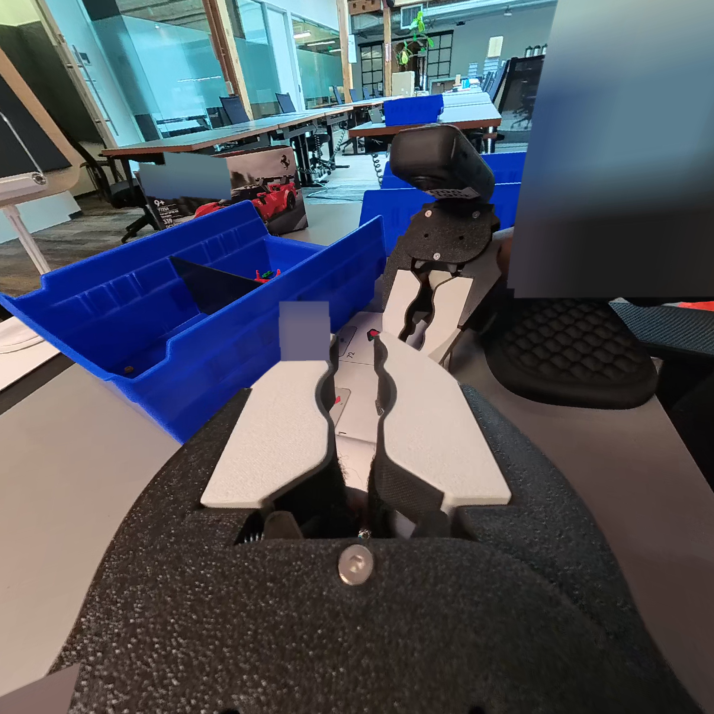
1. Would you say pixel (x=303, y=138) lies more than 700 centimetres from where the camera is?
No.
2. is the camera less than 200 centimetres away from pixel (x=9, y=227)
No.
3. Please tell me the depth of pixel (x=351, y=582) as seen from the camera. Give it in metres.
0.051 metres.
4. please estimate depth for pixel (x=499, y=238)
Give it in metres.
0.264 metres.
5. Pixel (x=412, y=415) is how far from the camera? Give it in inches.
3.3 inches.
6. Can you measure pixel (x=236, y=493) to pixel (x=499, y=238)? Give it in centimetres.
28.4 centimetres.
